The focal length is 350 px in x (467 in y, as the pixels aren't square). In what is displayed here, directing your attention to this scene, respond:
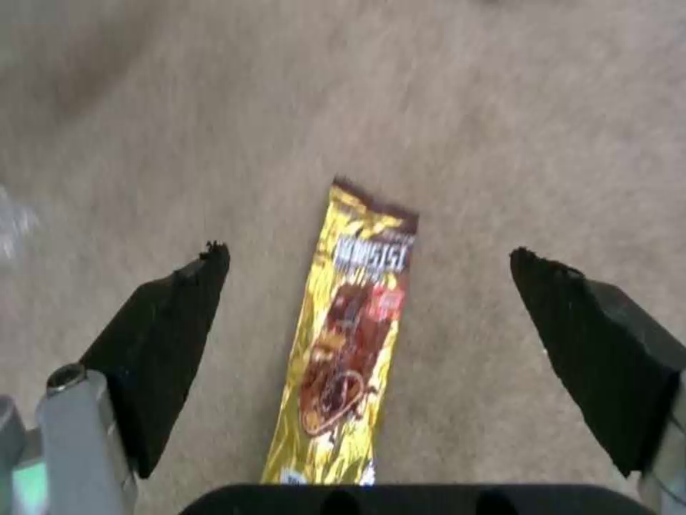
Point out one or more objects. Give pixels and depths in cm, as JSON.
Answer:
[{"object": "yellow-brown snack wrapper", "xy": [351, 343], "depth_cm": 24.5}]

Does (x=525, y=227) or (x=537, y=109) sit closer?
(x=525, y=227)

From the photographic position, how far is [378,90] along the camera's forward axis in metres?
0.332

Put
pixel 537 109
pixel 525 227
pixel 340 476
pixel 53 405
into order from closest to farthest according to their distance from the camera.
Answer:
1. pixel 53 405
2. pixel 340 476
3. pixel 525 227
4. pixel 537 109

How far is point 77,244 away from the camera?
25.7 centimetres

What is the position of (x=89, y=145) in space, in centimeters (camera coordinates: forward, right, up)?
(28.3, -20.9, 7.0)

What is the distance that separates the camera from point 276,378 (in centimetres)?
24.3

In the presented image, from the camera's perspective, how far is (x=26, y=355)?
231 millimetres

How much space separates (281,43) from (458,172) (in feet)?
0.634

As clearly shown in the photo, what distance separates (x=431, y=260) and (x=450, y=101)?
13.3 centimetres

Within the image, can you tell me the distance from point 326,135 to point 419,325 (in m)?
0.148

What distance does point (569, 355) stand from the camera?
0.096 m

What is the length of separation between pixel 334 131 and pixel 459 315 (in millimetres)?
160

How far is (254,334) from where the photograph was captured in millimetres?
250

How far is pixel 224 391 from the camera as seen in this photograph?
0.236 m

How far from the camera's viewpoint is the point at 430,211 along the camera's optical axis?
0.973ft

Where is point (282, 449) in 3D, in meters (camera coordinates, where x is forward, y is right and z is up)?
(0.211, -0.037, -0.087)

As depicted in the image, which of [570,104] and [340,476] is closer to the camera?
[340,476]
